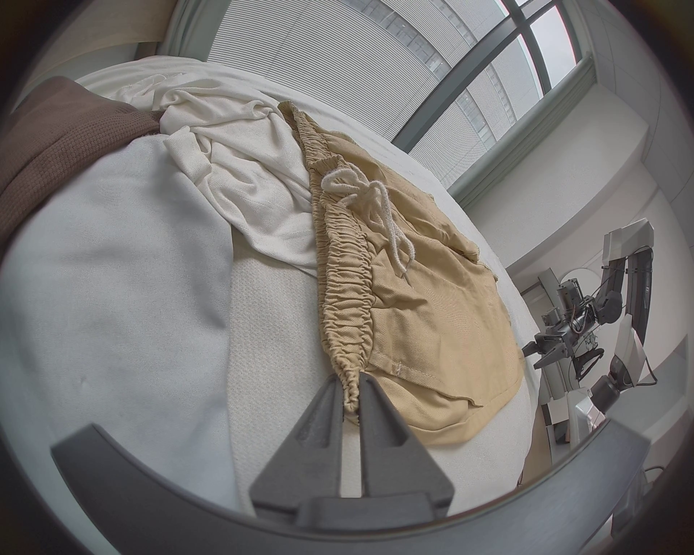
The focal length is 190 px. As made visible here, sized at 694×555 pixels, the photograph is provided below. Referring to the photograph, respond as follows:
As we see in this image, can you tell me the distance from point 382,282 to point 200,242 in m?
0.10

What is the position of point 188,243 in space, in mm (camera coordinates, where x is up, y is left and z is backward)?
(16, 75, -72)

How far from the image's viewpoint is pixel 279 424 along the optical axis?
66 mm

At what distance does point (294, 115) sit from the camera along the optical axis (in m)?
0.16

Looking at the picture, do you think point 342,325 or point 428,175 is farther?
point 428,175

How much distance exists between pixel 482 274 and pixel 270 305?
1.331 feet

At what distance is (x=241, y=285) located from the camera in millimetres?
92

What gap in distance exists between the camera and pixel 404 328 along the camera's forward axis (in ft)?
0.35

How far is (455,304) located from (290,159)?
0.23m

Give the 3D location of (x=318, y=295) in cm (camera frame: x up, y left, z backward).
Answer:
(-1.0, 1.5, -10.5)

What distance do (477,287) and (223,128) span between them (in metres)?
0.37

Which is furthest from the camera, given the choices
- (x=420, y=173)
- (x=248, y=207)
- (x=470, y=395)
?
(x=420, y=173)

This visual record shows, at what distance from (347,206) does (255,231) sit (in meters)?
0.07

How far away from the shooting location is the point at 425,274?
0.19m

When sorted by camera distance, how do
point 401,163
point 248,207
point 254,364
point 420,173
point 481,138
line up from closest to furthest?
point 254,364
point 248,207
point 401,163
point 420,173
point 481,138

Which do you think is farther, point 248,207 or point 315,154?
point 315,154

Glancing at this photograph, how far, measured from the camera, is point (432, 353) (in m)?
0.11

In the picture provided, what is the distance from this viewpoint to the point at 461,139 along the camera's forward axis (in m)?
1.15

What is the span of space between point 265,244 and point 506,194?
2241 mm

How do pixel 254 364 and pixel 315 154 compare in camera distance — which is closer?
pixel 254 364

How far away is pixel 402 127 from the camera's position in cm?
111.7

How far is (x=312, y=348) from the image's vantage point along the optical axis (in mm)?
96

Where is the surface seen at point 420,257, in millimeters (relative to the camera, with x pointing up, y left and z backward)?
(23, -82, -199)
